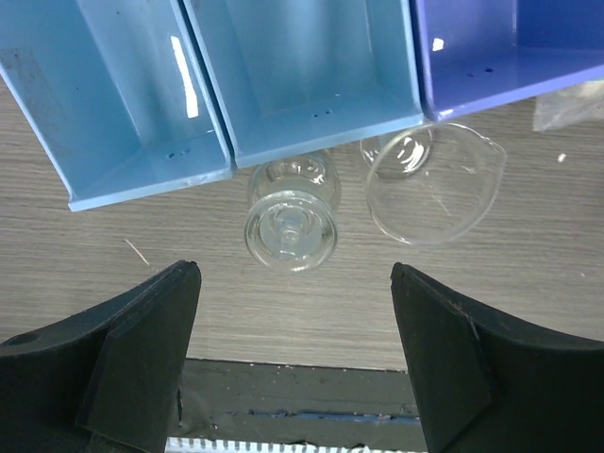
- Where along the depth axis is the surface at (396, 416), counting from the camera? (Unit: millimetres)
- 337 millimetres.
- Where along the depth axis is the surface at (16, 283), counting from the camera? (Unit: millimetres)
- 268 millimetres.
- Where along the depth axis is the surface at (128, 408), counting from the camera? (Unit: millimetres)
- 89 millimetres.
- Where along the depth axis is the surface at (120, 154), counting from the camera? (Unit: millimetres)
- 194 millimetres.
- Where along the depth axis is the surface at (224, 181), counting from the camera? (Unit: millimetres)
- 231 millimetres.
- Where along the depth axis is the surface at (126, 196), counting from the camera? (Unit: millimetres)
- 152 millimetres.
